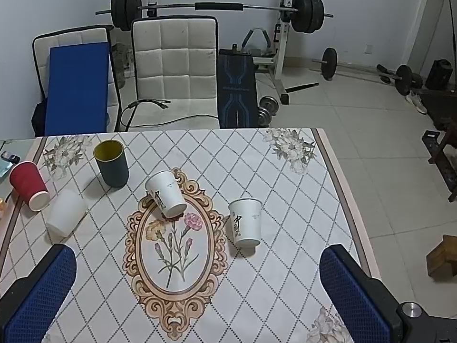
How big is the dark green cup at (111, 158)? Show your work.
Real size ~ 12.1 cm
Endpoints: (105, 141), (122, 186)
Apparent size = sqrt((122 - 105)**2 + (186 - 141)**2) = 48 px
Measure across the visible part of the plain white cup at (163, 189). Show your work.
Real size ~ 10.7 cm
Endpoints: (156, 174), (177, 216)
Apparent size = sqrt((177 - 156)**2 + (216 - 174)**2) = 47 px
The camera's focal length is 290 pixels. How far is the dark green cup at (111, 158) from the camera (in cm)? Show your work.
Depth = focal length * real size / apparent size = 290 * 12.1 / 48 = 73.1 cm
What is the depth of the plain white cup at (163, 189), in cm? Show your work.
Depth = focal length * real size / apparent size = 290 * 10.7 / 47 = 66.0 cm
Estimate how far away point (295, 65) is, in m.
2.665
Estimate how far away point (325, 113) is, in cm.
216.9
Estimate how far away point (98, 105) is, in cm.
126.7
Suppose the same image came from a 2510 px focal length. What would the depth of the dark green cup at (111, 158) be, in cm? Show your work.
Depth = focal length * real size / apparent size = 2510 * 12.1 / 48 = 632.7 cm
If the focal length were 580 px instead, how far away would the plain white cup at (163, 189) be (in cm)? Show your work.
Depth = focal length * real size / apparent size = 580 * 10.7 / 47 = 132.0 cm
